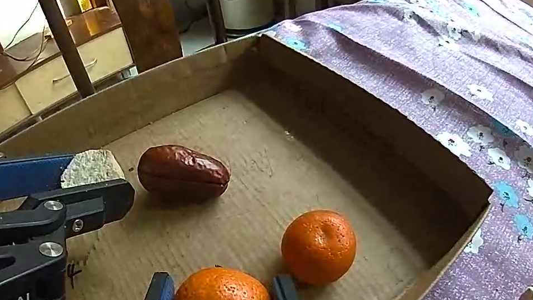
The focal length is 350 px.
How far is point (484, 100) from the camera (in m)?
0.23
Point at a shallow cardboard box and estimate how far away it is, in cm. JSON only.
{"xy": [303, 138], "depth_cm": 21.8}
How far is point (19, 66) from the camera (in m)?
1.38
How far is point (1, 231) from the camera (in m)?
0.09
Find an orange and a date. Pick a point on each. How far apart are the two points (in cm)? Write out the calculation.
Orange: pixel (318, 245), depth ≈ 14.1 cm
Date: pixel (178, 173), depth ≈ 17.8 cm
Difference across the image ≈ 7.1 cm
Depth difference = 17.8 - 14.1 = 3.7 cm
Straight-line distance = √(difference across the image² + depth difference²) = √(7.1² + 3.7²) = 8.0 cm
